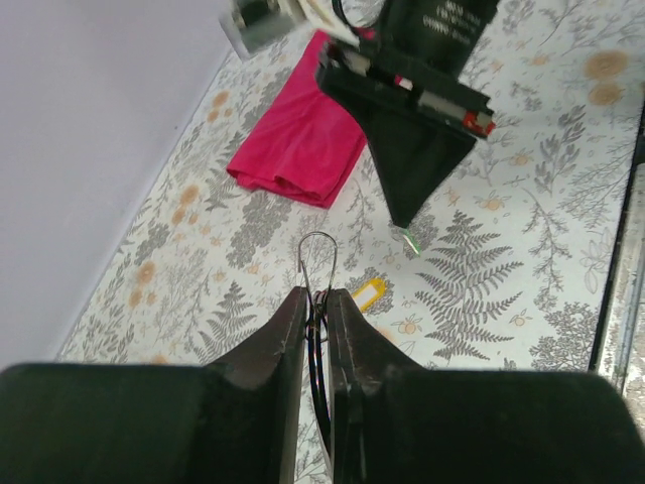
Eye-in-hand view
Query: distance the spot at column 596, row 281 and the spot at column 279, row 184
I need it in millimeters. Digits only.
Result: 384
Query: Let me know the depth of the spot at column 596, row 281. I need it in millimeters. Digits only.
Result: 334
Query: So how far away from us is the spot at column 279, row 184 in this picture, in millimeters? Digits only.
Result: 547
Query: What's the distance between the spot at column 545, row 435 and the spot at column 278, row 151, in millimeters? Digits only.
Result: 567
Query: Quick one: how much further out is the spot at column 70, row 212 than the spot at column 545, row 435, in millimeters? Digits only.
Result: 621
